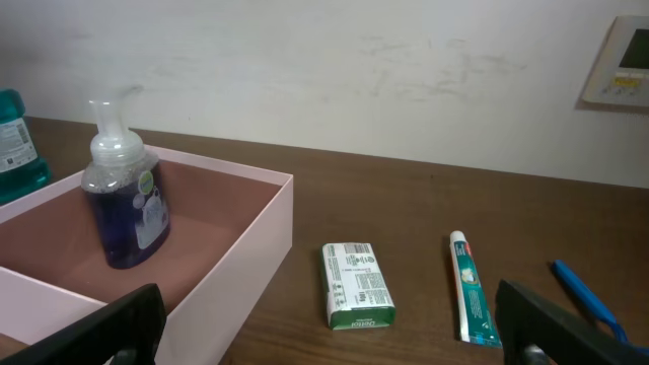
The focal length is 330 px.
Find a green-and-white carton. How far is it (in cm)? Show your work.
Pixel: (359, 300)
Edges: (326, 288), (383, 281)
Size in pixels = sqrt((383 - 326)^2 + (288 - 281)^2) = 57 px
Real size: about 5.3 cm
Depth = focal length * real size / size in pixels = 330 * 5.3 / 57 = 30.7 cm
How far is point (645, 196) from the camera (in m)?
0.556
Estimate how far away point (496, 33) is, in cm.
50.7
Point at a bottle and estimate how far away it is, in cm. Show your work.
Pixel: (120, 180)
Edges: (105, 99), (138, 262)
Size in pixels = sqrt((138 - 105)^2 + (262 - 99)^2) = 166 px
Real size: about 16.2 cm
Depth = focal length * real size / size in pixels = 330 * 16.2 / 166 = 32.2 cm
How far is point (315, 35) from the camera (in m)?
0.547
